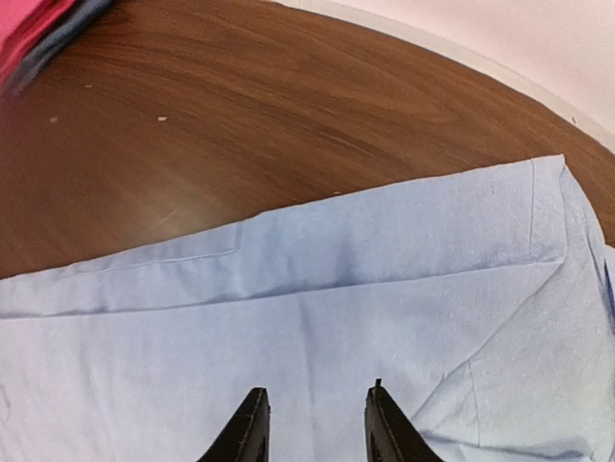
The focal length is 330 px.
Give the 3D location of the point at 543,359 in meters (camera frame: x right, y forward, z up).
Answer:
(0.134, 0.146, -0.076)

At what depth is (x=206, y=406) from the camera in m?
0.16

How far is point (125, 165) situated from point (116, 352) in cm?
12.8

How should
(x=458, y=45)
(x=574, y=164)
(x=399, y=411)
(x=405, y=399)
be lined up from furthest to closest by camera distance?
(x=458, y=45) → (x=574, y=164) → (x=405, y=399) → (x=399, y=411)

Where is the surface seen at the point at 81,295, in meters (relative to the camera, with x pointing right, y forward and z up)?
(-0.159, 0.182, -0.045)

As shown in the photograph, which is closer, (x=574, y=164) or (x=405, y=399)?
(x=405, y=399)

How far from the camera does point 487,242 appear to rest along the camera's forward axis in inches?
6.39

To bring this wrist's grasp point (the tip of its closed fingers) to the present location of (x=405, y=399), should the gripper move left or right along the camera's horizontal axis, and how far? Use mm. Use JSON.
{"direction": "right", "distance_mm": 47}

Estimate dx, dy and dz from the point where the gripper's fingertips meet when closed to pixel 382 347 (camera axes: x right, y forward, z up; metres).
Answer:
(0.035, 0.065, -0.006)

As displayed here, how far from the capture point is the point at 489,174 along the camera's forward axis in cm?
17.3

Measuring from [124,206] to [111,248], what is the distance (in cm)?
3.0

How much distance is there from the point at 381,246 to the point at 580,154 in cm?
17.0

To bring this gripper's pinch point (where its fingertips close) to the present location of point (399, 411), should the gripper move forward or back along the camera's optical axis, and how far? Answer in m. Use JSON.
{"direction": "back", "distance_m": 0.018}

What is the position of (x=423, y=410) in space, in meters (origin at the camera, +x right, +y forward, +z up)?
(0.059, 0.147, -0.096)

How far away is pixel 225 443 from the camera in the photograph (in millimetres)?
61

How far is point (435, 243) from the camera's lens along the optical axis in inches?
6.51

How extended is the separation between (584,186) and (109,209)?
331 millimetres

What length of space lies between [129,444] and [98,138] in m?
0.22

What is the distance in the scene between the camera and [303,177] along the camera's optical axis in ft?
0.61

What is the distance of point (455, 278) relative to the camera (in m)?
0.16

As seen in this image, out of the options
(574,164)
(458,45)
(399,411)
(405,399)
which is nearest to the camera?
(399,411)

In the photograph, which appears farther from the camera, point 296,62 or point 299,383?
point 296,62

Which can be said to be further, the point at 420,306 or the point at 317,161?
the point at 317,161

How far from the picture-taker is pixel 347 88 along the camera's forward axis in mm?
200

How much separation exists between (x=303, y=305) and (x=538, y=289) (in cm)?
13.6

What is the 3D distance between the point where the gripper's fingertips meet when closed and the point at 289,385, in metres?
0.07

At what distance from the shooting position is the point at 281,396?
15.6cm
